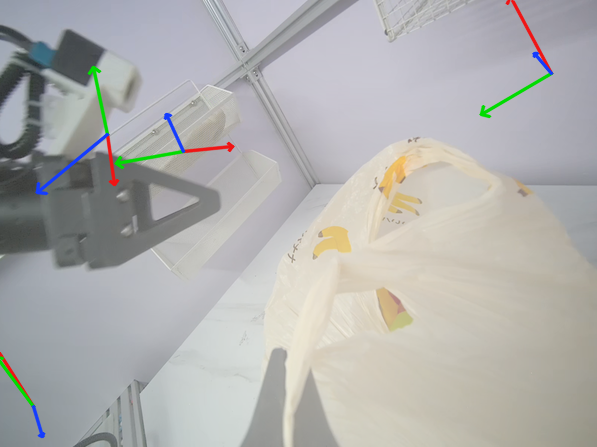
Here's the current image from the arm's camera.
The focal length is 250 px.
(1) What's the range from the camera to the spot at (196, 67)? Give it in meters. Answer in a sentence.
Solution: From where the picture was taken, the spot at (196, 67) is about 0.598 m away.
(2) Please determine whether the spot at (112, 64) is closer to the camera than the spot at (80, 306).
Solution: Yep
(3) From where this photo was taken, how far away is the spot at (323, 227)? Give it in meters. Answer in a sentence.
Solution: In this image, the depth of the spot at (323, 227) is roughly 0.246 m.
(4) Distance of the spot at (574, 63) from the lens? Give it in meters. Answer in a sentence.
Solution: Relative to the camera, the spot at (574, 63) sits at a depth of 0.322 m.
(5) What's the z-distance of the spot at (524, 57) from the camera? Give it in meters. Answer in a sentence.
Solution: From where the picture was taken, the spot at (524, 57) is about 0.345 m away.
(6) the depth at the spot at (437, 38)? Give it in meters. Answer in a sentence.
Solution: Relative to the camera, the spot at (437, 38) sits at a depth of 0.388 m.
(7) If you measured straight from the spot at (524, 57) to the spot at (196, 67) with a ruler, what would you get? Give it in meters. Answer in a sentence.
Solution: The direct distance between the spot at (524, 57) and the spot at (196, 67) works out to 0.630 m.
